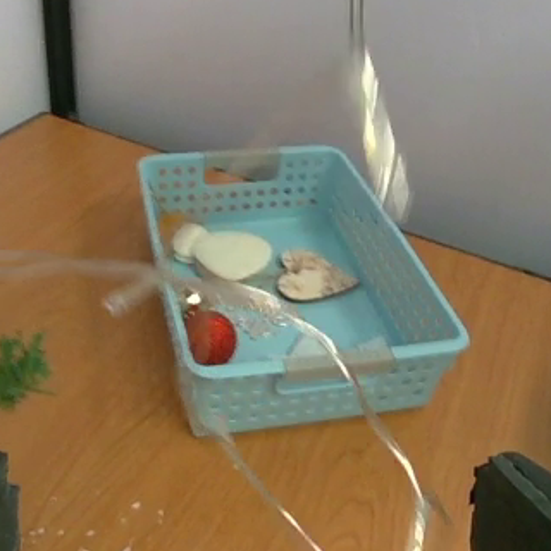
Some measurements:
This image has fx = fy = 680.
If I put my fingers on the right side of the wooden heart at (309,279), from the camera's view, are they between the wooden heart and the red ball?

no

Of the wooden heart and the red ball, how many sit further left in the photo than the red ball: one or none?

none

